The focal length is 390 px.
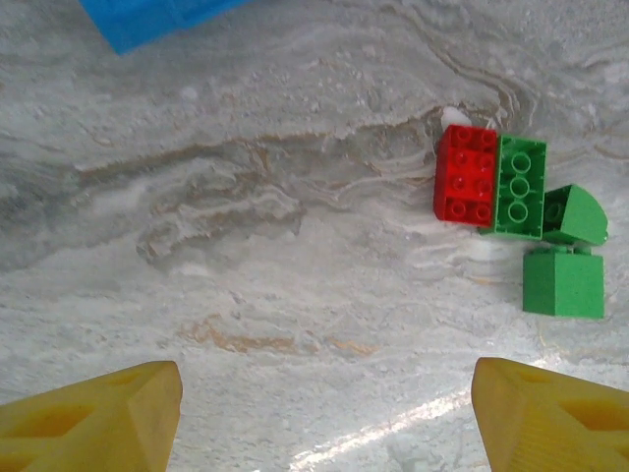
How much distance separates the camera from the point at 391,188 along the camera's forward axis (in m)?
0.258

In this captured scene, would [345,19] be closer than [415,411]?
No

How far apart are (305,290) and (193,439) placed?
0.368 ft

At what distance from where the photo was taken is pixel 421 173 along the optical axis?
0.855ft

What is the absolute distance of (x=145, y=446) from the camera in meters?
0.077

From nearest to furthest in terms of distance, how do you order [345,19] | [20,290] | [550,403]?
[550,403] < [20,290] < [345,19]

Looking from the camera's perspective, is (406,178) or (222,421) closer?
(222,421)

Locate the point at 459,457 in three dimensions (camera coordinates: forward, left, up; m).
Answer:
(0.244, -0.089, -0.141)

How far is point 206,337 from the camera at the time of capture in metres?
0.239

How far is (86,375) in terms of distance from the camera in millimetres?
230

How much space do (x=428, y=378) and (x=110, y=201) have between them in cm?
23.2

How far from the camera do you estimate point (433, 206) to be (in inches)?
10.10

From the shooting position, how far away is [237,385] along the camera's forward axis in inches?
9.34

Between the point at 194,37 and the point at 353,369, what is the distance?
242mm

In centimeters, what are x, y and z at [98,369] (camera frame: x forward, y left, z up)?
(23.1, 13.4, -8.0)

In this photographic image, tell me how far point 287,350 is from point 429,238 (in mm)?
118

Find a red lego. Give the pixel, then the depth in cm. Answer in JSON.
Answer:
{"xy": [467, 175], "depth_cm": 24.3}

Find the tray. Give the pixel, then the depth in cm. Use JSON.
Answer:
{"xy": [147, 20], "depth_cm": 21.3}

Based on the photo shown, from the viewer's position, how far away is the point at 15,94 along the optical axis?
24.3cm
